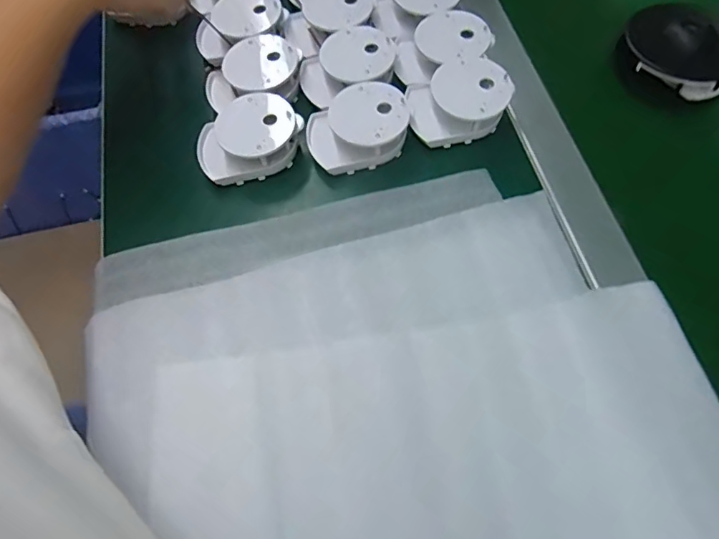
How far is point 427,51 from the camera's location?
0.42 meters

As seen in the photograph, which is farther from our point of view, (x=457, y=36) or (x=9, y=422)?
(x=457, y=36)

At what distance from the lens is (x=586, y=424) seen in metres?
0.30

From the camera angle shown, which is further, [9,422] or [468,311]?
[468,311]

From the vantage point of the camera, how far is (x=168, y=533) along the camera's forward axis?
0.29 metres

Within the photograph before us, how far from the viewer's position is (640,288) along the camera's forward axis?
34.8cm

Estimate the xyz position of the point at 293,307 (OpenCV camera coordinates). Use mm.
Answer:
(-47, 27, 350)

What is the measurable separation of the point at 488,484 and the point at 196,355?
0.670ft

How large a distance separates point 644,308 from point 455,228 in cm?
13.8

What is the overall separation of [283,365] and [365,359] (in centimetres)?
5.6

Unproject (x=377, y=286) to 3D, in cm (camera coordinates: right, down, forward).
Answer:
(1.2, 1.2, 34.8)

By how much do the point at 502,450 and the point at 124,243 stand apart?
0.31m

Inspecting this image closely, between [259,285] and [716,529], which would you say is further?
[259,285]

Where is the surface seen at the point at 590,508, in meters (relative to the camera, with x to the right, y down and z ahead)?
(0.132, 0.136, 0.283)

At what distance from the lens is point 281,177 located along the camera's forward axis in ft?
1.35

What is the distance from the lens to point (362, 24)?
1.447 ft

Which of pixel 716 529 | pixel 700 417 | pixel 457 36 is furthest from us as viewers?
pixel 457 36

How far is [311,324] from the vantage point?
13.53 inches

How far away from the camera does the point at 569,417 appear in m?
0.30

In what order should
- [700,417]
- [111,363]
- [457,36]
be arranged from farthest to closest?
[457,36]
[111,363]
[700,417]

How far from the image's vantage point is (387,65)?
414mm

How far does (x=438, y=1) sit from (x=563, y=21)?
1.162 ft

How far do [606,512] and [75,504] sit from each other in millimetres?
278
